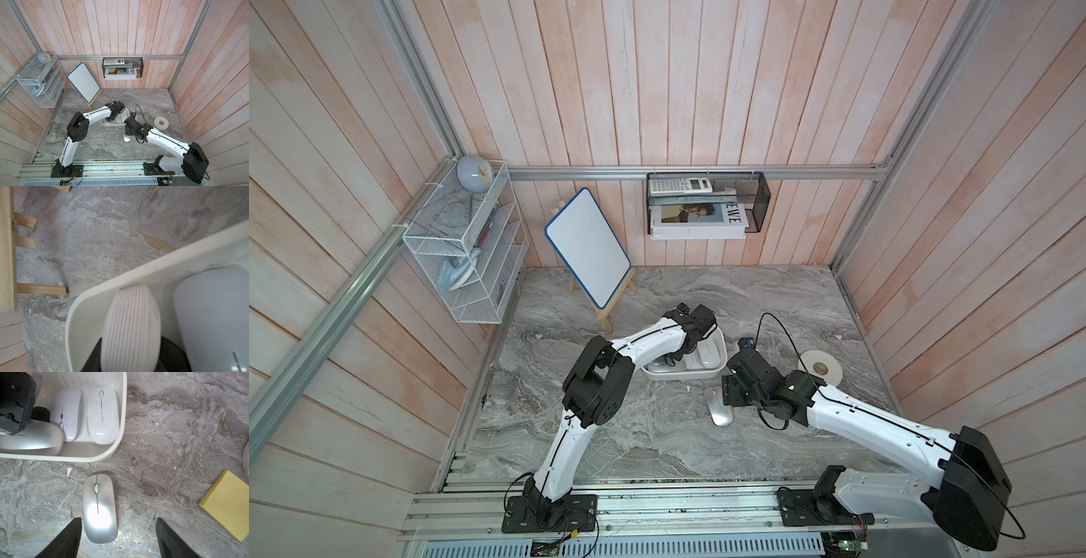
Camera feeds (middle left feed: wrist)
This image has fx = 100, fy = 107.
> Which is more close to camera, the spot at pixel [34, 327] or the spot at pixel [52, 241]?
I'd say the spot at pixel [52, 241].
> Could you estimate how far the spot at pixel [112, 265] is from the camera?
Somewhere near 14.6 centimeters.
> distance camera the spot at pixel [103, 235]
The depth is 15.1 centimeters.
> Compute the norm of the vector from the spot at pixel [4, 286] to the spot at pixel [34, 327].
23.2 centimeters
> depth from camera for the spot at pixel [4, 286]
13.3 centimeters or so.
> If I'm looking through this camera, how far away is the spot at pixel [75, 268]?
Roughly 18.7 centimeters.
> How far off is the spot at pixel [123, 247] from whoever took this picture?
Looks like 13.6 centimeters.
